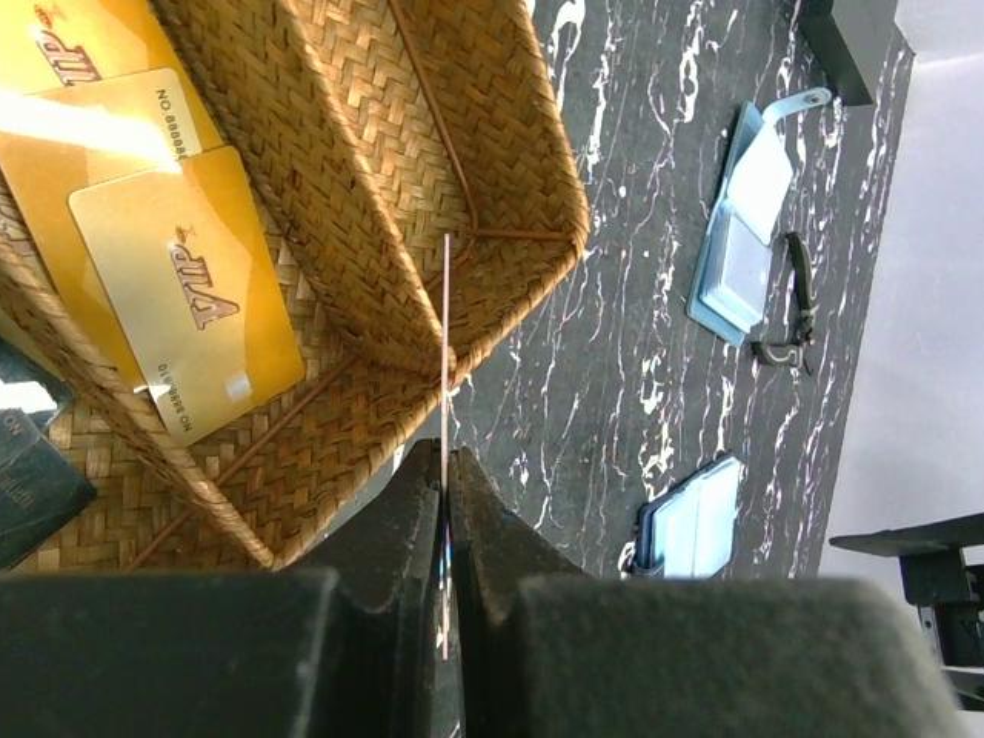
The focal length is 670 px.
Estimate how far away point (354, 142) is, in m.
0.176
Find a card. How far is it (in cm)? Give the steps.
Position in the image: (169, 223)
Edge pixels: (150, 170), (233, 418)
Span in the image = √((233 − 150)² + (418 − 170)²) = 262 px
Actual span ≈ 8.3 cm
Depth = focal length × actual span ÷ span in the image = 670 × 8.3 ÷ 262 = 21.2 cm
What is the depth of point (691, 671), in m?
0.031
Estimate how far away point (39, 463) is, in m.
0.186
